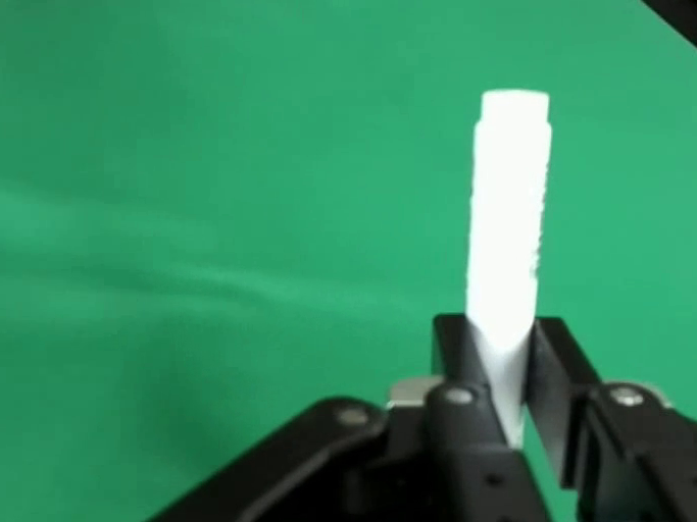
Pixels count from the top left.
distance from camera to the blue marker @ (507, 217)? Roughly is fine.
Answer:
0.15 m
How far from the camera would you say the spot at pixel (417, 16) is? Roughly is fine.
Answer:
0.55 m
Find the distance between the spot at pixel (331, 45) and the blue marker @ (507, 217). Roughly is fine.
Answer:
0.38 m
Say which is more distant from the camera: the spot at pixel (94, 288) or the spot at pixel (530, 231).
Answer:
the spot at pixel (94, 288)
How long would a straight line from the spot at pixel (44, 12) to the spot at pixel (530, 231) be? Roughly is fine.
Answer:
0.36 m
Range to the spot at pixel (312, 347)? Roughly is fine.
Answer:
0.39 m
